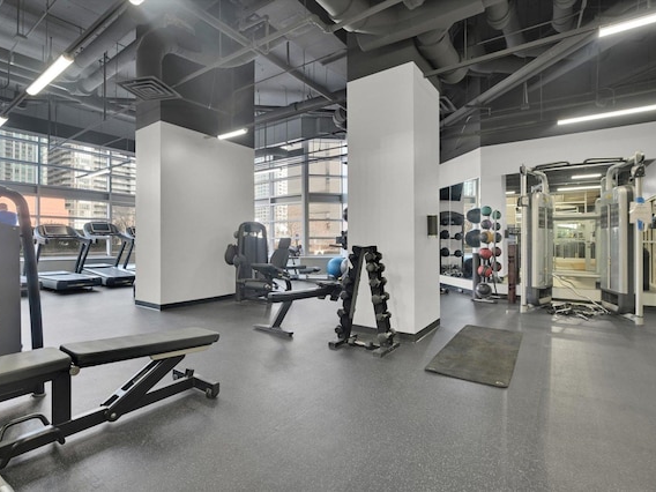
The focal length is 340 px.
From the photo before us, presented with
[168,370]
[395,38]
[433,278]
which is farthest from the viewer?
[433,278]

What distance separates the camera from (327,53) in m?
6.52

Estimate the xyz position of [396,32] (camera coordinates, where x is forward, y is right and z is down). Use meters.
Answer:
(3.94, 0.78, -2.43)

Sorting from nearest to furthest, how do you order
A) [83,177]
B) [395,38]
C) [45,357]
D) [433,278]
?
[45,357], [395,38], [433,278], [83,177]

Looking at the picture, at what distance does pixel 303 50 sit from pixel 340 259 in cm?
501

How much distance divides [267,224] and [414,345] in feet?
33.5

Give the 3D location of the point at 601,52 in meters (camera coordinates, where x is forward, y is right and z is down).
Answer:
(6.40, 4.93, -3.50)

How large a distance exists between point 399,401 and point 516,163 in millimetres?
6334

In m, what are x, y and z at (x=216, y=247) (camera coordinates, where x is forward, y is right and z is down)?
(6.72, -2.22, 0.03)

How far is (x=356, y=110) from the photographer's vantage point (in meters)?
4.59

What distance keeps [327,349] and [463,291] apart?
5129mm

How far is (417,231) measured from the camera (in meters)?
4.25

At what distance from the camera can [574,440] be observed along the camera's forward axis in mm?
2137

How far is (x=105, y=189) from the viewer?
36.2 ft

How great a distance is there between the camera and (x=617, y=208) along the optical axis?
5.67 meters

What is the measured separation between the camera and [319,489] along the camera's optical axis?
5.43ft

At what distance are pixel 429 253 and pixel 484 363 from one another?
5.16 feet

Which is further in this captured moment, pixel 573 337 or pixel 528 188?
pixel 528 188

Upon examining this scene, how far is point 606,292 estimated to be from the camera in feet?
20.2

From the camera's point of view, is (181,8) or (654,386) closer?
(654,386)

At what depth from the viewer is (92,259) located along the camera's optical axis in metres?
10.9

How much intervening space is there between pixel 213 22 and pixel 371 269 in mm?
3676

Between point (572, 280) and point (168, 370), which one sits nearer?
point (168, 370)
